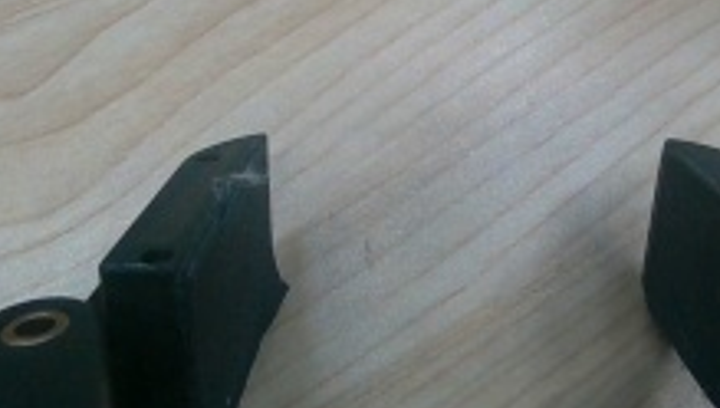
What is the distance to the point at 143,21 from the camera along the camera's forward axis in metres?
0.134

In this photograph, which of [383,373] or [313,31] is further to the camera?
[313,31]

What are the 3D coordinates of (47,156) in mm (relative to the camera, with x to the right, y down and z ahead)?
(-52, -8, 122)

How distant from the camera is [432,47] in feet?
0.418

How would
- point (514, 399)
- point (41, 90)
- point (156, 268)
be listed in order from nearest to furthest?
point (156, 268)
point (514, 399)
point (41, 90)

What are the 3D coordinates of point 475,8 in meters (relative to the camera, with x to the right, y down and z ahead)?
(0.022, -0.037, 0.131)

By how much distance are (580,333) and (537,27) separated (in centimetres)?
5.7

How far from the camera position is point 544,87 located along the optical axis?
12.2 centimetres

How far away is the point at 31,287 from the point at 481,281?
0.068 metres

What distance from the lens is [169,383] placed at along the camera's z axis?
0.235 feet

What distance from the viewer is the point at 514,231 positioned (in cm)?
11.1

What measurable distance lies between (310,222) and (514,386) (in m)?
0.040

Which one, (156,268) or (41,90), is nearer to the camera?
(156,268)

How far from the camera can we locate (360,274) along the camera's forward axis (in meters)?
0.109

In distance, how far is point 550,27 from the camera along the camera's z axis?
5.04 inches

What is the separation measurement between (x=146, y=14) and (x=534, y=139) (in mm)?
75

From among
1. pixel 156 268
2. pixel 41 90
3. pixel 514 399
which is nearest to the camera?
pixel 156 268

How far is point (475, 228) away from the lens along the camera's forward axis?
0.112 m

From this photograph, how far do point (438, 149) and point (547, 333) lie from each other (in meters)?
0.035

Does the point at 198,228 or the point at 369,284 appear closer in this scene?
the point at 198,228

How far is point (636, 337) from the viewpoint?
103 mm

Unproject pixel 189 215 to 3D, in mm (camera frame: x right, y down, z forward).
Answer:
(-18, 1, 77)

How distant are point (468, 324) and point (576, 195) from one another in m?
0.028
